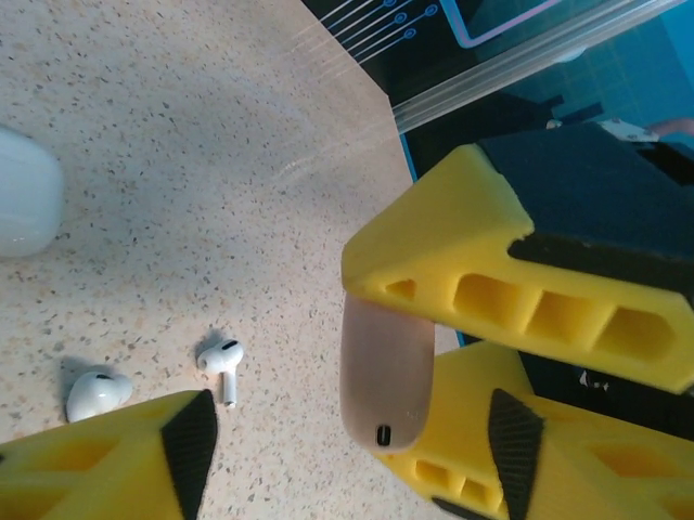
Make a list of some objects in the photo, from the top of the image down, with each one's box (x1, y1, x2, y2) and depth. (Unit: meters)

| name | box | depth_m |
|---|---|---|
| white wireless earbud | [197, 340, 244, 407] | 0.208 |
| white wireless earbud | [66, 372, 132, 422] | 0.148 |

